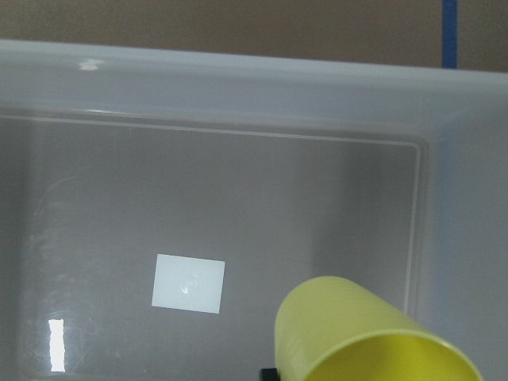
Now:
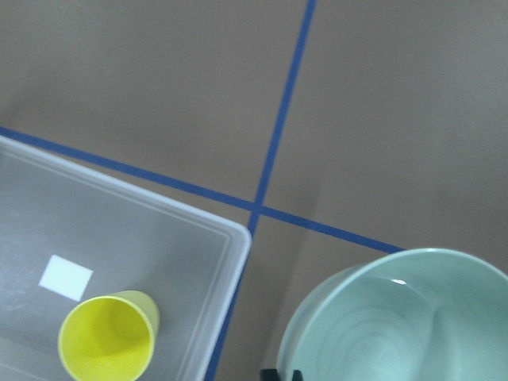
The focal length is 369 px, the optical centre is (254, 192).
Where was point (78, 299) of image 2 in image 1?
[217, 311]
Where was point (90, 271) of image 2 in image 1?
[222, 263]
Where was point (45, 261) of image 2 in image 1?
[150, 268]
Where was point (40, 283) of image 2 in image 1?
[155, 303]
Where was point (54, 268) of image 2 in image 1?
[167, 275]
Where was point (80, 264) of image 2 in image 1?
[203, 257]
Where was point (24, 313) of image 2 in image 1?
[145, 353]
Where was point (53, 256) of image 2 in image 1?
[159, 257]
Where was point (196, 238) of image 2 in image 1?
[369, 164]
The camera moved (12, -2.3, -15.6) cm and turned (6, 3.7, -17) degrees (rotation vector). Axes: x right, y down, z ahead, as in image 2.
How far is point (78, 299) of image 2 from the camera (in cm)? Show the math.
Match in image 1: (217, 311)
Lens distortion: small
With the camera's turn undone = (217, 311) rotated by (-6, -3.7, 17) degrees = (150, 336)
Parallax in x = 150 - 78 = 72 px
Pixels from centre = 150 - 254 = -104 px
Depth = (focal length * move right - pixels from centre * move ahead) / parallax = (369 * 12 - (-104) * (-15.6)) / 72 = (4428 - 1622.4) / 72 = 2805.6 / 72 = 39.0 cm
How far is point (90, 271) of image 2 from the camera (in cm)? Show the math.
Match in image 1: (222, 263)
Lens distortion: small
With the camera's turn undone = (222, 263) rotated by (-6, -3.7, 17) degrees = (171, 288)
Parallax in x = 171 - 90 = 81 px
Pixels from centre = 171 - 254 = -83 px
Depth = (focal length * move right - pixels from centre * move ahead) / parallax = (369 * 12 - (-83) * (-15.6)) / 81 = (4428 - 1294.8) / 81 = 3133.2 / 81 = 38.7 cm
